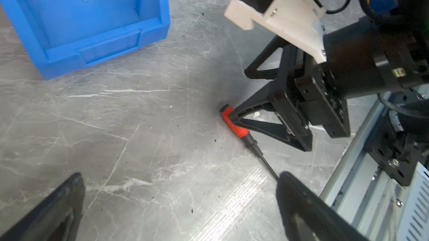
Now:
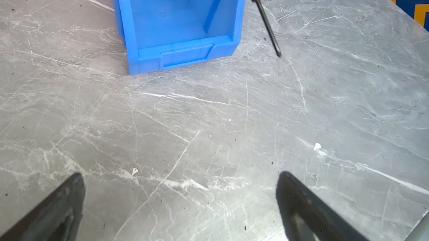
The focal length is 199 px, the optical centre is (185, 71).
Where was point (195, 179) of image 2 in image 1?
[138, 176]
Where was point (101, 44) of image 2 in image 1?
[9, 47]
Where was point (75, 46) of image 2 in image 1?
out of view
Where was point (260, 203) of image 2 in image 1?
[206, 182]
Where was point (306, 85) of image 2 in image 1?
[245, 56]
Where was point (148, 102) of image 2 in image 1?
[76, 106]
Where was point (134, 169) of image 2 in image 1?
hidden
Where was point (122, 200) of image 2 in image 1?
hidden
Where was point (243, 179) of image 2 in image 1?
[187, 163]
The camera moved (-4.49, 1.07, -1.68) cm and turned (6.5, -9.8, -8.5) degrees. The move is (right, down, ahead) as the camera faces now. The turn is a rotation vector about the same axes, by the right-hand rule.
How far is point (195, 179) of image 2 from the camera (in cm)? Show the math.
Match in image 1: (138, 176)
Lens distortion: small, but non-square pixels can throw off triangulation
Estimated depth ~ 23.3 cm
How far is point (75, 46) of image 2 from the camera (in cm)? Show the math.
Match in image 1: out of view, so can't triangulate
Estimated depth ~ 29.7 cm
